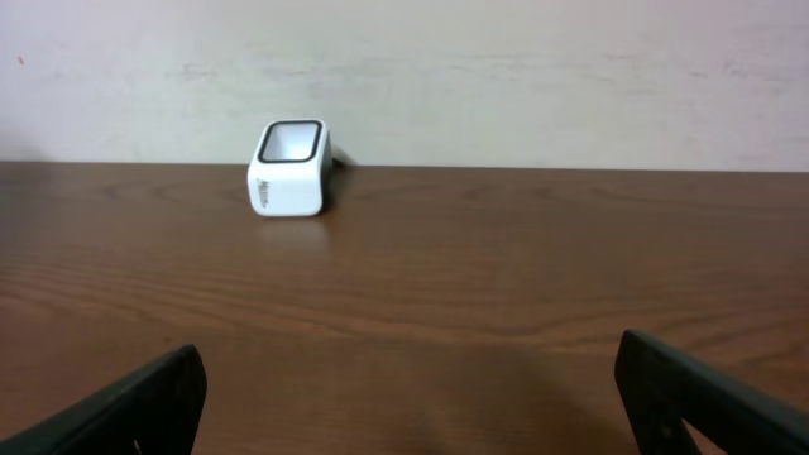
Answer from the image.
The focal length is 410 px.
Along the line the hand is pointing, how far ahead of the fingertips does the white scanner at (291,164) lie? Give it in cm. About 38.8 cm
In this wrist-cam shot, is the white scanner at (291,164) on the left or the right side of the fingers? Left
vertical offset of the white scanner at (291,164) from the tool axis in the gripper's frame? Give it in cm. Down 6.2 cm
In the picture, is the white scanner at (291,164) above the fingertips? Yes
